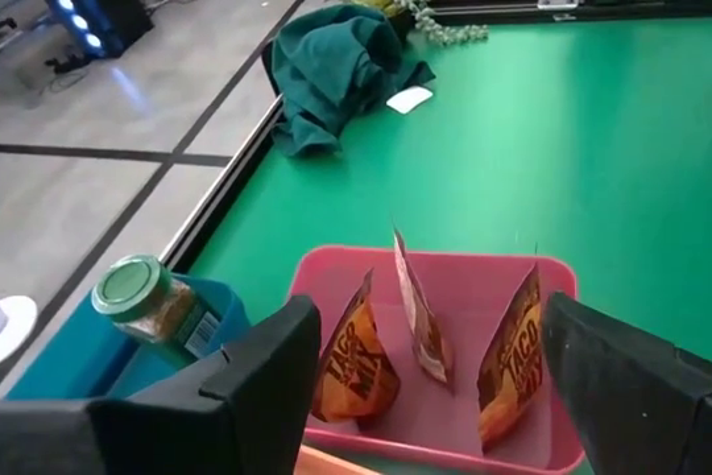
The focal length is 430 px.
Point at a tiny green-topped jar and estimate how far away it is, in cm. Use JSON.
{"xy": [150, 304], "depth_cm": 26.9}
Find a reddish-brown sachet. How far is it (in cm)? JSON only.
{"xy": [357, 383], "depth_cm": 26.4}
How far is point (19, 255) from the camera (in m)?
1.84
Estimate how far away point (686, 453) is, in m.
0.06
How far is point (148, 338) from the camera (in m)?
0.28
